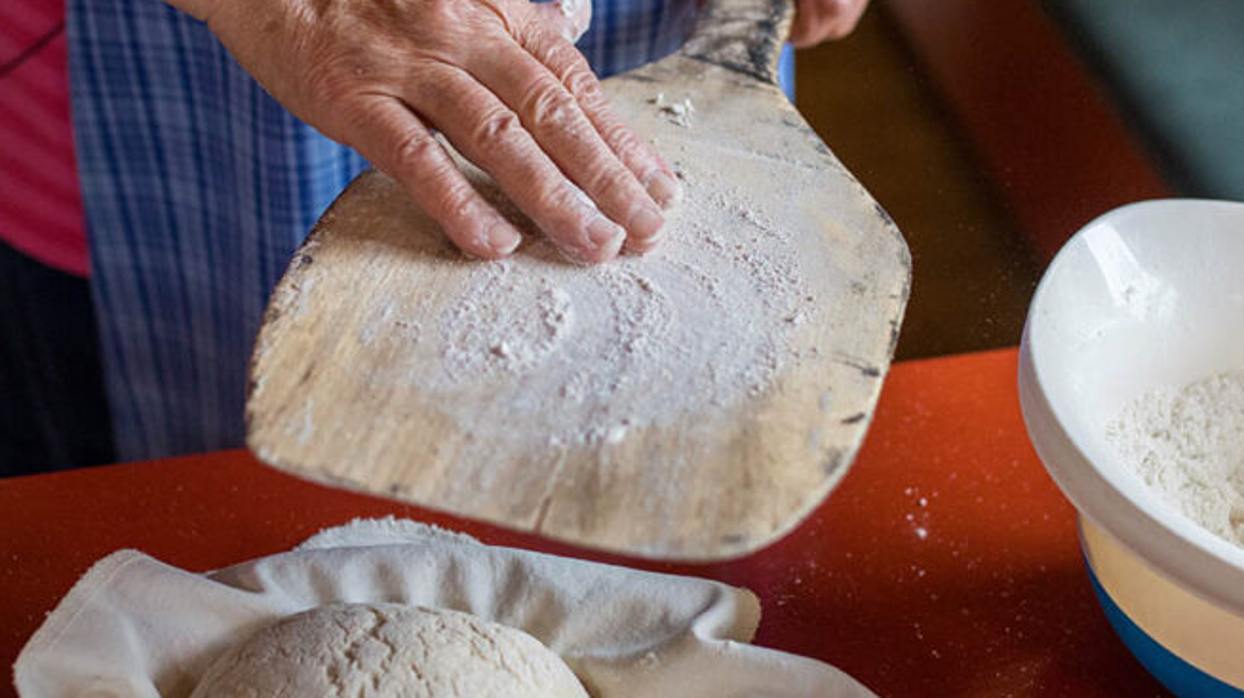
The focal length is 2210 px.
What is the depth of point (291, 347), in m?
0.920
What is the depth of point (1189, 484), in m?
1.025
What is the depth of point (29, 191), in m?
1.369
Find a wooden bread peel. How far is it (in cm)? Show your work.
Position in the image: (611, 345)
Edges: (259, 455), (891, 221)
Apparent size = √((891 - 259)² + (455 - 221)²) = 674 px
Real size ≈ 28.2 cm
Depth = focal length × real size / apparent size = 2210 × 28.2 / 674 = 92.5 cm
